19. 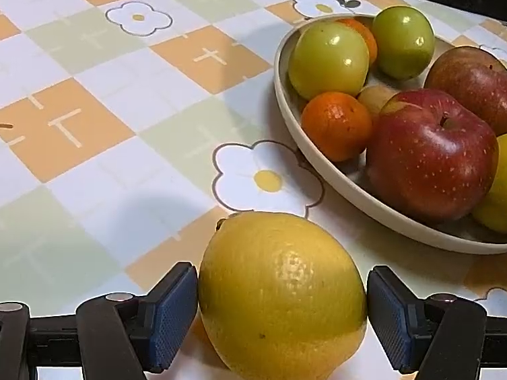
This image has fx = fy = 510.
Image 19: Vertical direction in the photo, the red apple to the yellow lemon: down.
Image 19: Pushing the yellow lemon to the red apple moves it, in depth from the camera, farther
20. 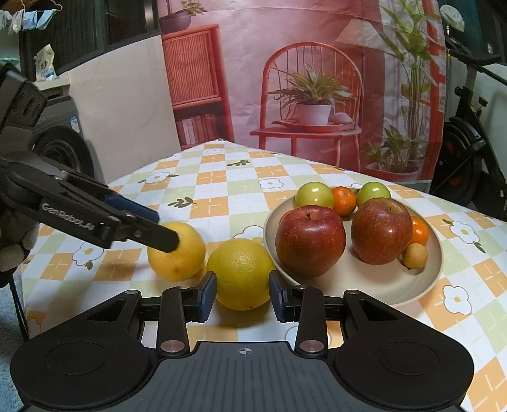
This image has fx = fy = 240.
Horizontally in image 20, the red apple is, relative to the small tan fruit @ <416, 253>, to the left.
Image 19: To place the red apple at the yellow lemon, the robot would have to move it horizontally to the left in the image.
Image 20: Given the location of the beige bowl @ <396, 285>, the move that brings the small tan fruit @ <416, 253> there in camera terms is 2.4 cm to the left, 2.8 cm down and 0.1 cm back.
